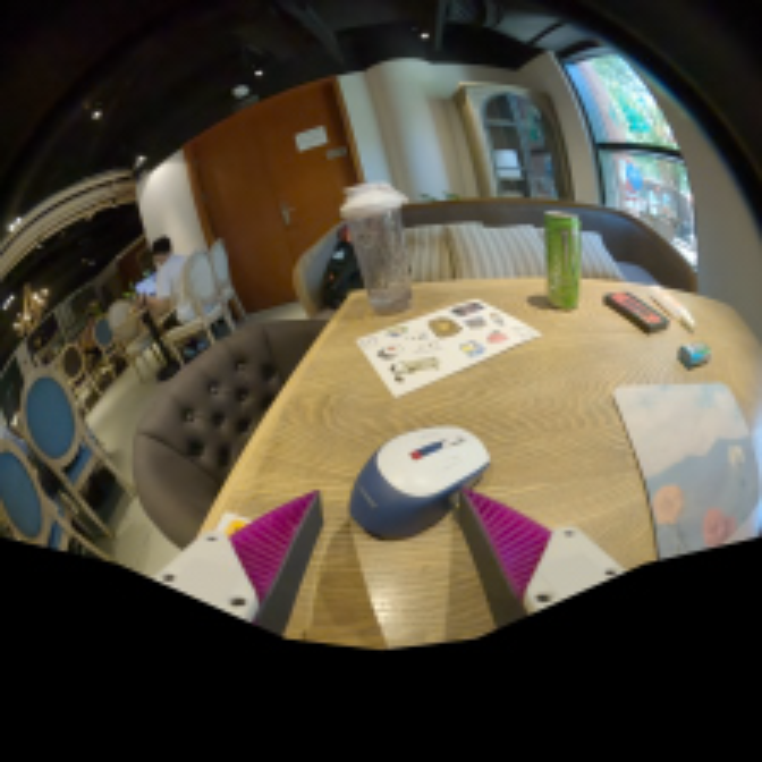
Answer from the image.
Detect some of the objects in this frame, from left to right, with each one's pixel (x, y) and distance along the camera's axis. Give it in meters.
- brown tufted armchair: [185, 443]; 0.525 m
- blue upholstered chair: [216, 256]; 2.439 m
- sticker sheet: [229, 522]; 0.221 m
- brown wooden door: [267, 199]; 2.538 m
- clear plastic cup: [372, 216]; 0.387 m
- white and blue computer mouse: [409, 484]; 0.190 m
- sticker sheet: [409, 355]; 0.376 m
- striped cushion: [426, 246]; 1.233 m
- striped cushion: [477, 253]; 1.068 m
- green can: [562, 236]; 0.328 m
- striped cushion: [597, 260]; 0.916 m

